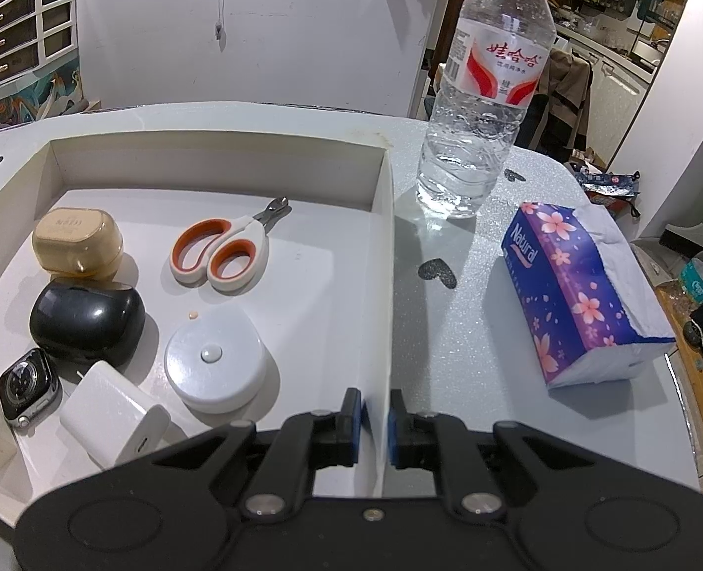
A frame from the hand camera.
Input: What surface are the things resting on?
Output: A white tabletop
Input: Tell me if the shallow white tray seen at (385, 260) is nearer to the camera than 40 cm.
Output: Yes.
Input: What's the depth of the purple tissue pack seen at (582, 289) in this frame?
Output: About 18 cm.
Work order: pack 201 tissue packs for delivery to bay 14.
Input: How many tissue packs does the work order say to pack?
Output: 201 tissue packs
Input: Compute the depth of pixel (654, 135) in camera coordinates.
Output: About 106 cm.
Input: Which of these is closer to the viewer: the white charger seen at (116, 414) or the tan case seen at (77, 241)?
Output: The white charger.
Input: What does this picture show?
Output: A gripper is positioned over a white table holding a shallow white box of small items, including scissors and a smartwatch, with a clear plastic bottle and a floral tissue pack beside it.
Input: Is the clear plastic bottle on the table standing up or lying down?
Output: The bottle is standing upright.
